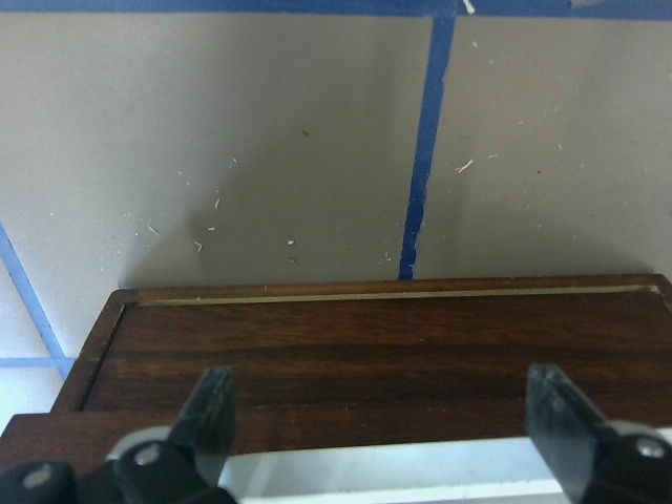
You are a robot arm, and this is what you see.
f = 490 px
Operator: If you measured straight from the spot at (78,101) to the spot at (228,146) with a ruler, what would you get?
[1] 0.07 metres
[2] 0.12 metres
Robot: [1]
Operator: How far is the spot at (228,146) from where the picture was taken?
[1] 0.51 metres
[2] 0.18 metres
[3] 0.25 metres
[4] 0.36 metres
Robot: [3]
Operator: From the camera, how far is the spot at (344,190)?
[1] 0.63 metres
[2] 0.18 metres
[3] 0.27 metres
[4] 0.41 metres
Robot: [3]
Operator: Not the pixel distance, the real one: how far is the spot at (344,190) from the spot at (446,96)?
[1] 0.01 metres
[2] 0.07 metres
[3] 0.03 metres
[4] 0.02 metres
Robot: [2]
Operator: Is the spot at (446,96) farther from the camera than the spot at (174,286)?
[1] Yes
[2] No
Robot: [2]
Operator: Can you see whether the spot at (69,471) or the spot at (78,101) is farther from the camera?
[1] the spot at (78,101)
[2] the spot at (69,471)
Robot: [1]
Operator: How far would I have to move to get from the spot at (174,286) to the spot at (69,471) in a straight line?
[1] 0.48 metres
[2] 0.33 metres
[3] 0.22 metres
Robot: [3]
